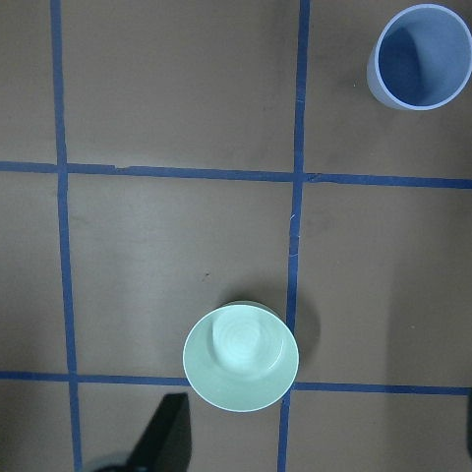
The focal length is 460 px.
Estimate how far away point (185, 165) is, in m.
0.479
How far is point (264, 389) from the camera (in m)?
0.504
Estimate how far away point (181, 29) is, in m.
0.451
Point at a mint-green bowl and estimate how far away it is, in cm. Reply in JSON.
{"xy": [241, 353], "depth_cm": 52.1}
